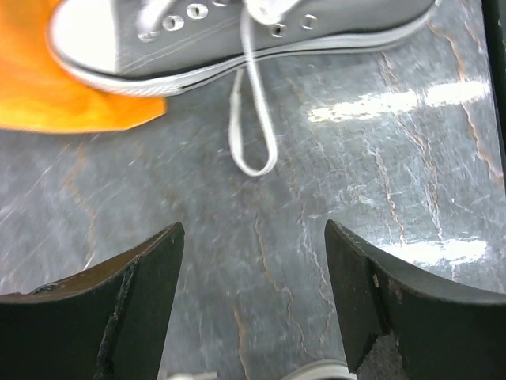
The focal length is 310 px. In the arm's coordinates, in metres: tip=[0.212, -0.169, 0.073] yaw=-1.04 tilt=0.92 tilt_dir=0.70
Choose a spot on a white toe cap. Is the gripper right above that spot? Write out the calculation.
White toe cap: at (83, 36)
Where the gripper would land: (275, 219)
Offset right in the picture ≈ -0.117 m
Offset up in the picture ≈ 0.119 m
Picture right, in the arm's axes = (cos(yaw), sin(yaw)) = (cos(-1.04), sin(-1.04)) = (0.506, -0.862)
Picture up, in the arm's axes = (-sin(yaw), cos(yaw)) = (0.862, 0.506)
Move = offset right · picture right + offset up · picture up = -0.117 · (0.506, -0.862) + 0.119 · (0.862, 0.506) = (0.043, 0.161) m
Target = tip + move = (0.212, -0.169) + (0.043, 0.161) = (0.255, -0.008) m
Distance to move = √(0.043² + 0.161²) = 0.167 m
Lined up (within 0.02 m)? 0.167 ≥ 0.02, so no
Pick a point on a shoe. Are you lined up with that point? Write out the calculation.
Shoe: at (136, 47)
Where the gripper would land: (275, 219)
Offset right in the picture ≈ -0.079 m
Offset up in the picture ≈ 0.107 m
Picture right, in the arm's axes = (cos(yaw), sin(yaw)) = (cos(-1.04), sin(-1.04)) = (0.506, -0.862)
Picture up, in the arm's axes = (-sin(yaw), cos(yaw)) = (0.862, 0.506)
Move = offset right · picture right + offset up · picture up = -0.079 · (0.506, -0.862) + 0.107 · (0.862, 0.506) = (0.052, 0.122) m
Target = tip + move = (0.212, -0.169) + (0.052, 0.122) = (0.264, -0.047) m
Distance to move = √(0.052² + 0.122²) = 0.133 m
Lined up (within 0.02 m)? 0.133 ≥ 0.02, so no
